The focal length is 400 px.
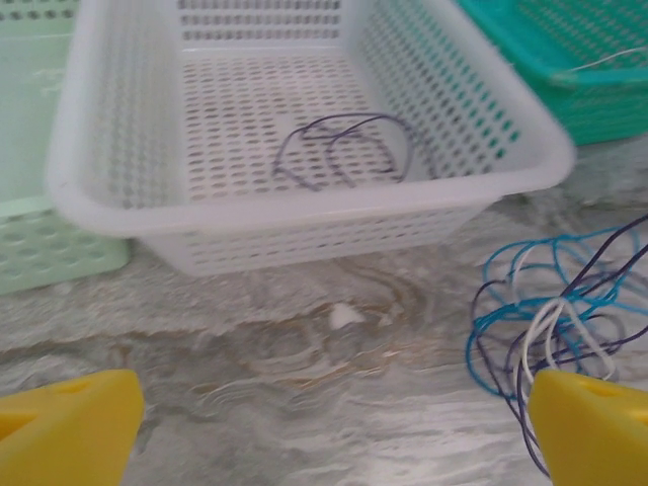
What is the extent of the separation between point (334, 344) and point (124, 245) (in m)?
0.144

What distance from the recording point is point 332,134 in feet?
1.168

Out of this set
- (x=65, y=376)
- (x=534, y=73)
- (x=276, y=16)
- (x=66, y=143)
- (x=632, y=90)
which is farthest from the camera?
(x=276, y=16)

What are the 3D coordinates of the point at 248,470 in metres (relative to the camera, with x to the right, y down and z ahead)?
(-0.041, 0.116, 0.202)

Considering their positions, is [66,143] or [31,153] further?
[31,153]

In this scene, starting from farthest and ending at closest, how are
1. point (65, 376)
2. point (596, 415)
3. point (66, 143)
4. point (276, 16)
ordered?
1. point (276, 16)
2. point (65, 376)
3. point (66, 143)
4. point (596, 415)

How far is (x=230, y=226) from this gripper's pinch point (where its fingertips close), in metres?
0.091

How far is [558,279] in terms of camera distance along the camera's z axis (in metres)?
0.296

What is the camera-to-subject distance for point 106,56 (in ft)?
0.783

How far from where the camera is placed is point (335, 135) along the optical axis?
0.355m

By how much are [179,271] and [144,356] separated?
0.196ft

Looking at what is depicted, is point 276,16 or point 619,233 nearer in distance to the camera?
point 619,233

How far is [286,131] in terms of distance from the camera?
1.152 ft

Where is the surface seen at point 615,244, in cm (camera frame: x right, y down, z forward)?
(23.5, 0.1, 32.3)

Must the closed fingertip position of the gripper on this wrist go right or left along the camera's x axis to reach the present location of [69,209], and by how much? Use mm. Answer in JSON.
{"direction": "left", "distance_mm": 105}

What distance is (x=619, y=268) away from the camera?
1.010 feet

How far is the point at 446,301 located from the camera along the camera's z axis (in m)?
0.274

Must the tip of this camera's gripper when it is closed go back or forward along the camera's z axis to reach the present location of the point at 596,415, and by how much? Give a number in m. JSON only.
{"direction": "back", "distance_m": 0.022}

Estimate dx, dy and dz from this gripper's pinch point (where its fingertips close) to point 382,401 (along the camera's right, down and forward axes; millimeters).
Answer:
(30, 56, 137)

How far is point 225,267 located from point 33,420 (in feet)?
0.599

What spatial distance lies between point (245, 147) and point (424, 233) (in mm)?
167

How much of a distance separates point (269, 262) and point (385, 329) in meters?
0.086

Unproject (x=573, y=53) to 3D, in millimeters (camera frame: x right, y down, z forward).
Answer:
(302, -235, 484)

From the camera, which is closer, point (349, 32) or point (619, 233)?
point (619, 233)

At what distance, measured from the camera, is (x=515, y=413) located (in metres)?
0.233

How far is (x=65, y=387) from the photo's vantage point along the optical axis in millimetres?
80

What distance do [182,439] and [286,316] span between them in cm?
8.9
